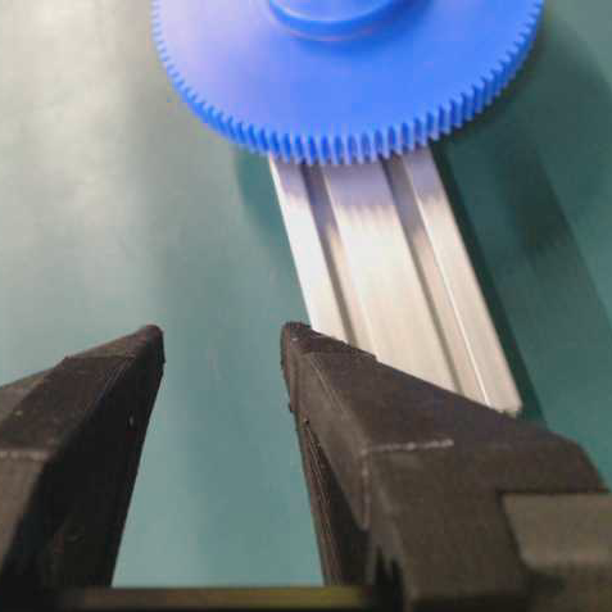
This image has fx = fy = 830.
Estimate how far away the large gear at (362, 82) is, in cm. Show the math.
True size ≈ 12.0 cm
Edges: (173, 82), (507, 82)
Size in the image = 507 - 173 = 334 px
Distance = focal length · true size / size in the image = 830 · 12.0 / 334 = 29.8 cm
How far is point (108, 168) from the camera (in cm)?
36.8
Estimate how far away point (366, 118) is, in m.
0.29
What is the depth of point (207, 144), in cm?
36.1
